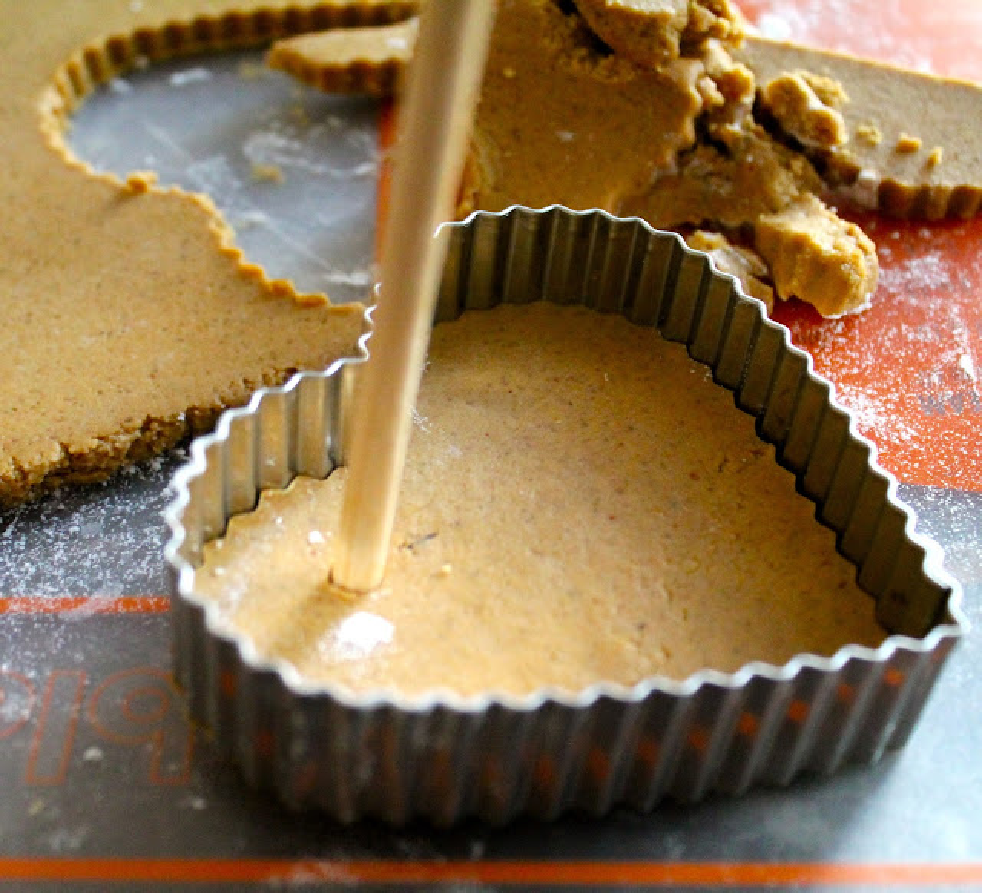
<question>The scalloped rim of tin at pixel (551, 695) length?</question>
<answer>about 3.4 in</answer>
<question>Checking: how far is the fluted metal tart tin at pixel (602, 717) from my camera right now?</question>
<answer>about 7.6 in</answer>
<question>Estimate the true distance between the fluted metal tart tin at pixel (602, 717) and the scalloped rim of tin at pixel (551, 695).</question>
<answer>about 0.3 in</answer>
